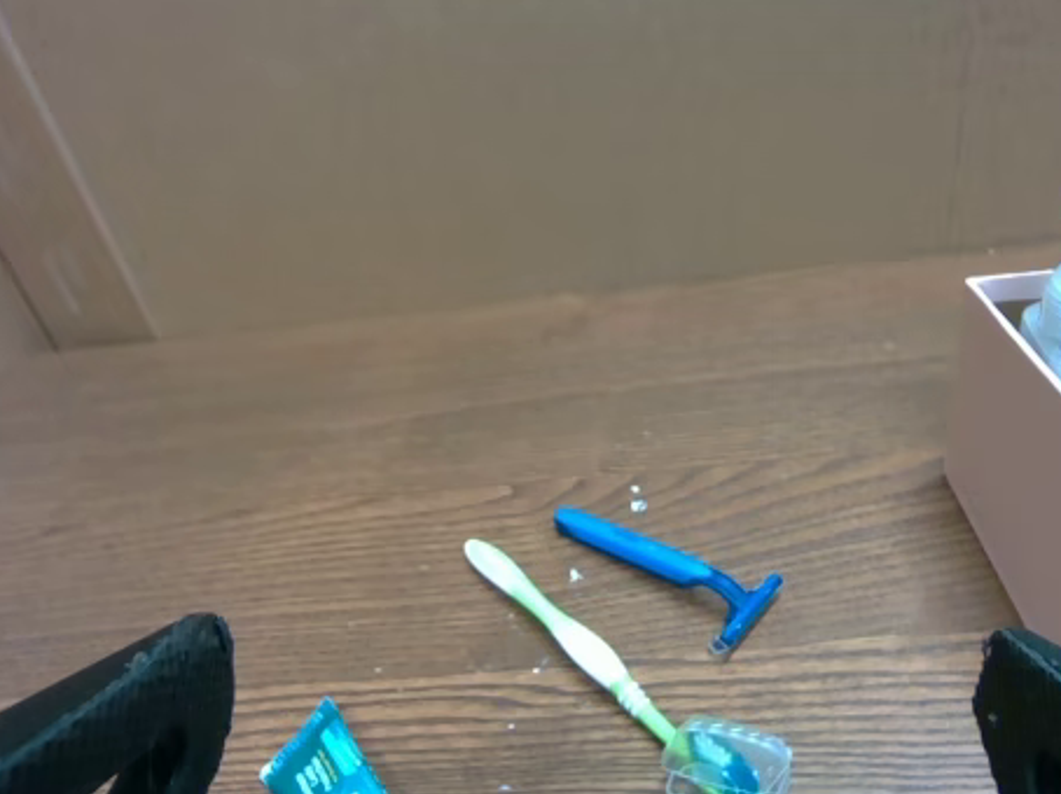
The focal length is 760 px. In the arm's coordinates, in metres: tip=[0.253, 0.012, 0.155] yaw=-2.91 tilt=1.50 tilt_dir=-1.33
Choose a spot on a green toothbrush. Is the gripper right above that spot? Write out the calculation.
Green toothbrush: at (592, 652)
Spot straight below the gripper: below the image
Error right in the image ≈ -0.027 m
Error up in the image ≈ 0.136 m
Image right, in the arm's axes = (cos(yaw), sin(yaw)) = (cos(-2.91), sin(-2.91)) = (-0.973, -0.230)
Image up, in the arm's axes = (-sin(yaw), cos(yaw)) = (0.230, -0.973)
Move = error right × image right + error up × image up = -0.027 × (-0.973, -0.230) + 0.136 × (0.230, -0.973) = (0.058, -0.126) m
Goal = tip + move = (0.253, 0.012) + (0.058, -0.126) = (0.311, -0.114) m
Length of the move = √(0.058² + (-0.126)²) = 0.139 m
Lined up (within 0.02 m)? 0.139 ≥ 0.02, so no
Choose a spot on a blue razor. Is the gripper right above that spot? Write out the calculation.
Blue razor: at (618, 542)
Spot straight below the gripper: below the image
Error right in the image ≈ -0.016 m
Error up in the image ≈ 0.194 m
Image right, in the arm's axes = (cos(yaw), sin(yaw)) = (cos(-2.91), sin(-2.91)) = (-0.973, -0.230)
Image up, in the arm's axes = (-sin(yaw), cos(yaw)) = (0.230, -0.973)
Move = error right × image right + error up × image up = -0.016 × (-0.973, -0.230) + 0.194 × (0.230, -0.973) = (0.060, -0.185) m
Goal = tip + move = (0.253, 0.012) + (0.060, -0.185) = (0.313, -0.173) m
Length of the move = √(0.060² + (-0.185)²) = 0.194 m
Lined up (within 0.02 m)? 0.194 ≥ 0.02, so no
